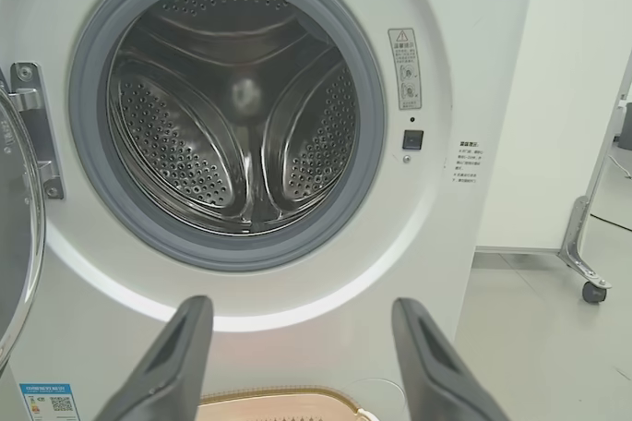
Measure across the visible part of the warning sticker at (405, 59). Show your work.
Physical span ≈ 7.3 cm
Endpoints: (401, 28), (412, 109)
Span in pixels = √((412 - 401)² + (109 - 28)²) = 82 px
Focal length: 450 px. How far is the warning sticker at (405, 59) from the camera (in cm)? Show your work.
Distance from the camera = focal length × physical span / span in pixels = 450 × 7.3 / 82 = 40.1 cm
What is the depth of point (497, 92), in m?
0.430
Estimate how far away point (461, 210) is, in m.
0.487
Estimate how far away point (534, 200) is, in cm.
113.0
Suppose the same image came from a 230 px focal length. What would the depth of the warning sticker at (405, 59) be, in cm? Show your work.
Distance from the camera = focal length × physical span / span in pixels = 230 × 7.3 / 82 = 20.5 cm
